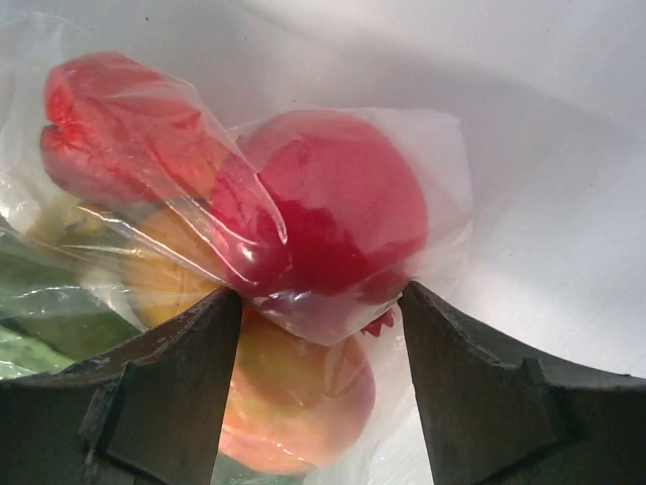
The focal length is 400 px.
How far off is the orange-red peach near column 293, row 395 from whoever took this picture?
Answer: 14.4 cm
Say the depth of the bagged red apple near column 343, row 212.
Answer: 12.2 cm
From the camera's point of view, is the point at column 89, row 156 more than 22 cm away? True or false?
Answer: False
what is distance of the point at column 292, row 359 to the camera
Answer: 14.5 cm
Of the two, the point at column 131, row 174 and the point at column 528, row 299, which is closest to the camera?
Answer: The point at column 131, row 174
How far is the point at column 172, row 260 from me, looking through this camera?
Answer: 14.5 cm
